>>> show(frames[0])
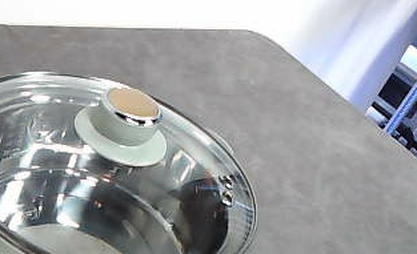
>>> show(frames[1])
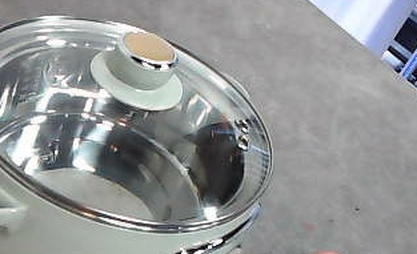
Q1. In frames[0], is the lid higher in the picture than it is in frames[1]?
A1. No.

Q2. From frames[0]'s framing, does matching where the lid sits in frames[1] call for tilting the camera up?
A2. No.

